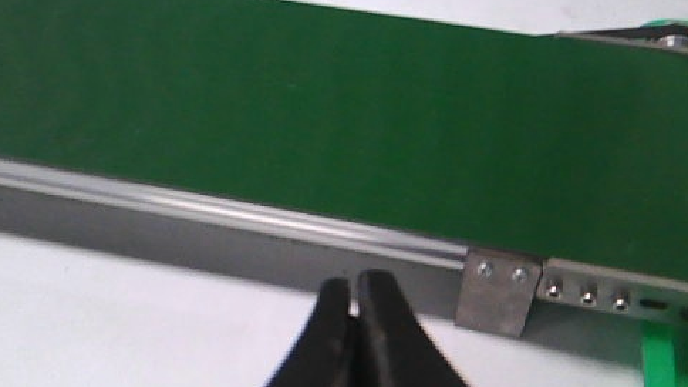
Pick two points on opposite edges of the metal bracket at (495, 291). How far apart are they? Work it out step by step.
Physical size ~ 3.3 cm
Endpoints: (462, 285), (533, 298)
Size in the image = sqrt((533 - 462)**2 + (298 - 285)**2) = 72 px
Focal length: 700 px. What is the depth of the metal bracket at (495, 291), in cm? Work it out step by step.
Depth = focal length * physical size / size in the image = 700 * 3.3 / 72 = 32.1 cm
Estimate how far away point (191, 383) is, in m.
0.340
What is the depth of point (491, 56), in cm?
39.0
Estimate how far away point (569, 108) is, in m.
0.365
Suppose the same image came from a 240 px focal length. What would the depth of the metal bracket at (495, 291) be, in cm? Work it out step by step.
Depth = focal length * physical size / size in the image = 240 * 3.3 / 72 = 11.0 cm
